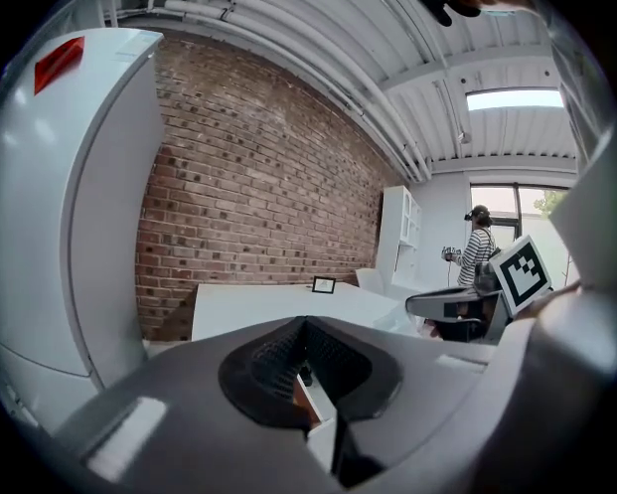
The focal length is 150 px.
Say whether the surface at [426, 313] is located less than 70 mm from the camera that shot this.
No
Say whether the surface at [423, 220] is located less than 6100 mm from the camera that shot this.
Yes
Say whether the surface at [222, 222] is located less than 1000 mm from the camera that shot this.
Yes
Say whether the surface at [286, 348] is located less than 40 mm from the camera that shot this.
No
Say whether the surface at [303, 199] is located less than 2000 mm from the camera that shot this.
Yes
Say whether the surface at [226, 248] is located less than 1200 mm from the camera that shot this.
Yes
